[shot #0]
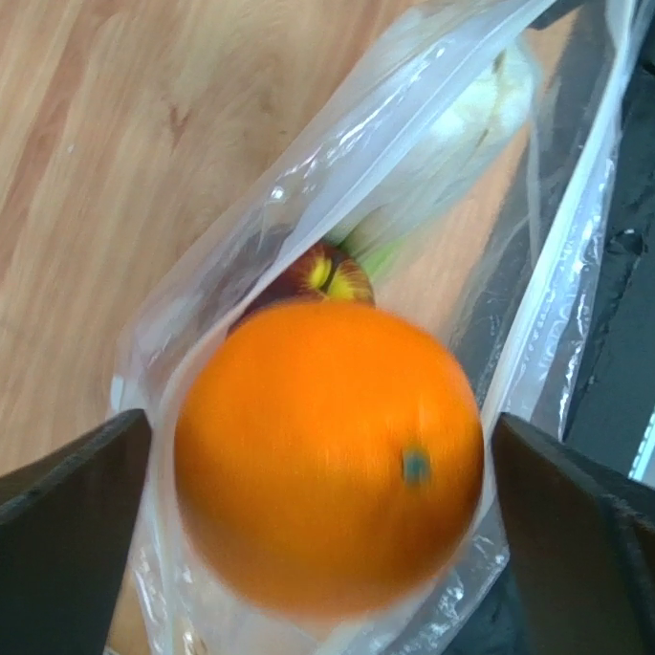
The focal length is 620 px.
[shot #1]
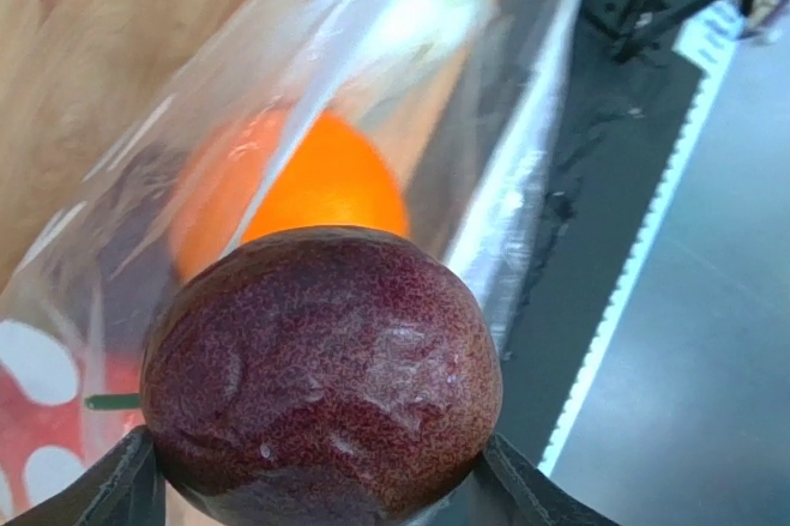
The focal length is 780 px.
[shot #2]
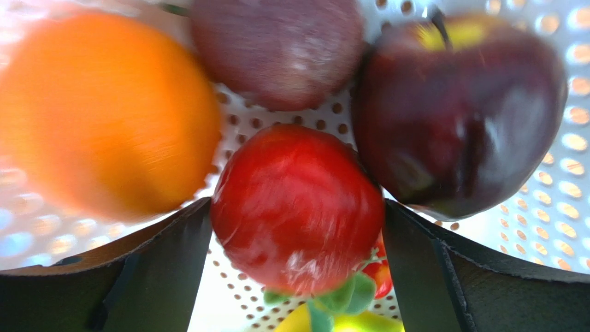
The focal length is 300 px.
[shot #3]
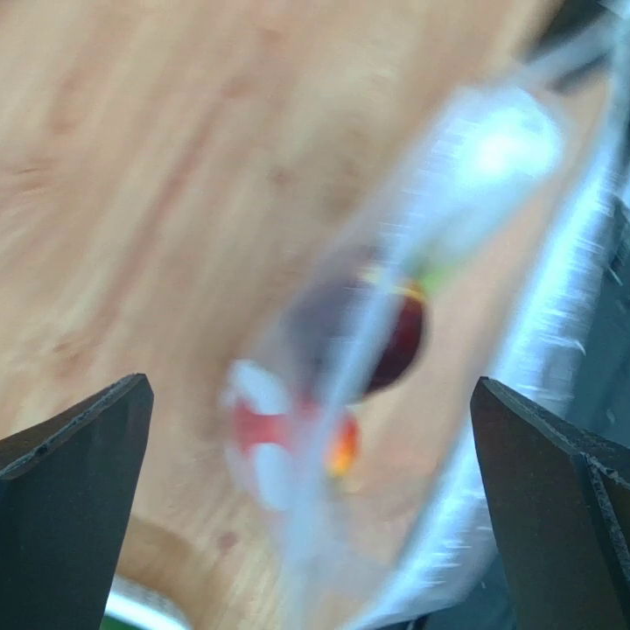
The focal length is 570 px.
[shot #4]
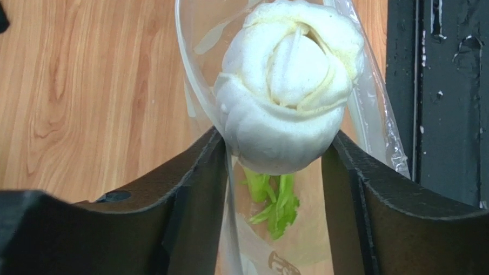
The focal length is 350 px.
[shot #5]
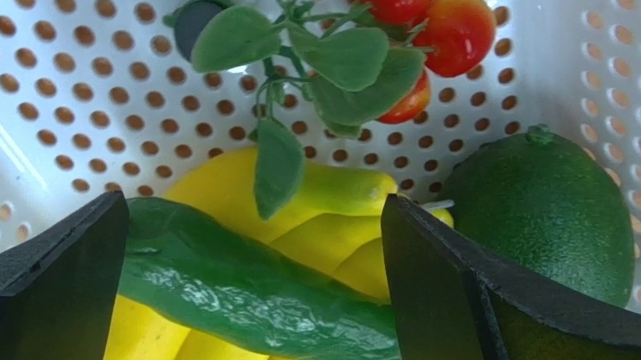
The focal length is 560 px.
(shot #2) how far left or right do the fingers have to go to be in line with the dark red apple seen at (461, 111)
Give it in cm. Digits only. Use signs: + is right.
4.7

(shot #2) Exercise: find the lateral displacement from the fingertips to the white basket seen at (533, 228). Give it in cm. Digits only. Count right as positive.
11.9

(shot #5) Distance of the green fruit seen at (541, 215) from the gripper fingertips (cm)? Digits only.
9.3

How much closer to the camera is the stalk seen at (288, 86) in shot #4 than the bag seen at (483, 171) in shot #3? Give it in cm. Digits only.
11.8

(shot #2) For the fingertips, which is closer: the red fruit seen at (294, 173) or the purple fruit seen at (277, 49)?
red fruit

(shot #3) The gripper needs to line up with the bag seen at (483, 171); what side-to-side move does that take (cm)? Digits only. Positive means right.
6.7

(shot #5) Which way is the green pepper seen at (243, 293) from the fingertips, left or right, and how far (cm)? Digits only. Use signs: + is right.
-0.3

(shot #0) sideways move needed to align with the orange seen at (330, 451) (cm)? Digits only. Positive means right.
0.2

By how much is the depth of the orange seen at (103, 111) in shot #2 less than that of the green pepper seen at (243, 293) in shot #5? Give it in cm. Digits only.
5.9

